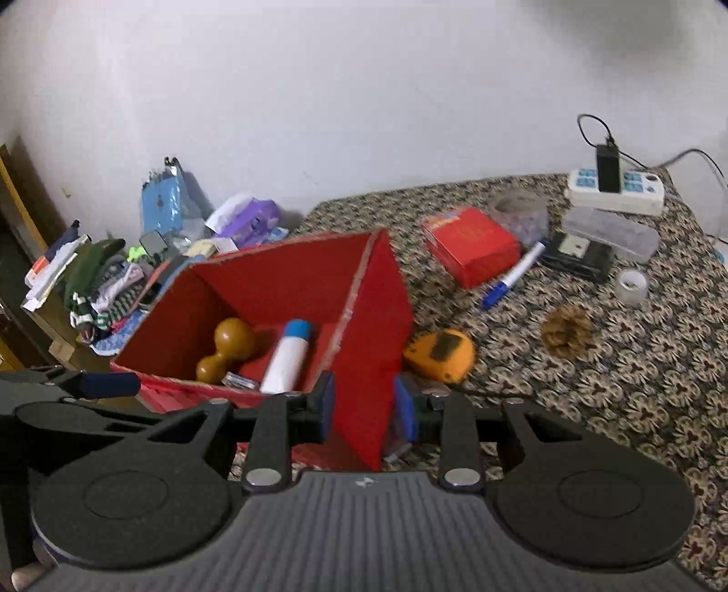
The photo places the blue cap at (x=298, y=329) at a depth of 41.3cm.
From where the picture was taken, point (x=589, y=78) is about 40.3cm away.
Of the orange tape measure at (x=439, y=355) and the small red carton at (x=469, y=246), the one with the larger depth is the small red carton.
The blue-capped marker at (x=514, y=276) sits 37.7cm from the camera.
